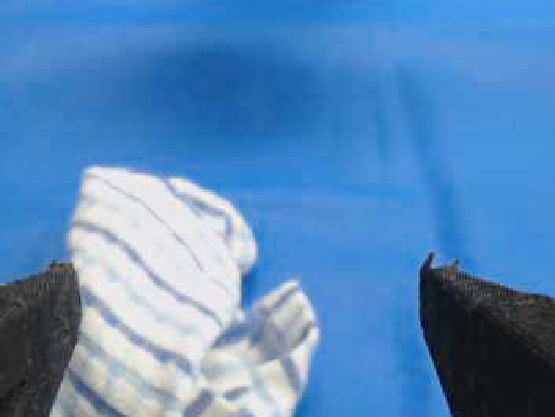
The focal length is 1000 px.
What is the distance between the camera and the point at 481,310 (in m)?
0.136

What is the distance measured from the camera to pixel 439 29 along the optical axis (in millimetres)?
666

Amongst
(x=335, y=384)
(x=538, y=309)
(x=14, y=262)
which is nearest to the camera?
(x=538, y=309)

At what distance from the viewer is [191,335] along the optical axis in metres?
0.376

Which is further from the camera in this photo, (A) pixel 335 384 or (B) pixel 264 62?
(B) pixel 264 62

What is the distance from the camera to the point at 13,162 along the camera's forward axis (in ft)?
1.816

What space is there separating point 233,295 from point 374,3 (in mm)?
339

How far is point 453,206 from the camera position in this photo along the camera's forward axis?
0.525m

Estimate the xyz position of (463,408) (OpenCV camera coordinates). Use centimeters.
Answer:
(2.7, 2.9, 14.6)

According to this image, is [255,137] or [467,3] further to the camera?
[467,3]

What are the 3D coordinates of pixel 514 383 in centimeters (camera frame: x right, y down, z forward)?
(2.9, 2.1, 12.3)

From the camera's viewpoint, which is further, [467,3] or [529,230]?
[467,3]

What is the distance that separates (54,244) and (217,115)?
13.9 centimetres

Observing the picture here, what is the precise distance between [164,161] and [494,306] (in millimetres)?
430

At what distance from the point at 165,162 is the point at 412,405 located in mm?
208

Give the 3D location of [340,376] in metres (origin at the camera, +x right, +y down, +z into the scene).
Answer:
(0.027, 0.073, 0.434)

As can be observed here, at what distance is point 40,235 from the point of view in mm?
506

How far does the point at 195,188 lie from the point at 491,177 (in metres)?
0.174

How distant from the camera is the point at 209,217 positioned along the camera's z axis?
0.449 metres

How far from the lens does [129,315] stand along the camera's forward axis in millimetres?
369

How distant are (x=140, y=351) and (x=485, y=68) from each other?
351 millimetres

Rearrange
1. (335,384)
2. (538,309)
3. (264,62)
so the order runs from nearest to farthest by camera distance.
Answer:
(538,309) < (335,384) < (264,62)

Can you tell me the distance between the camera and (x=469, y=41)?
0.655 meters
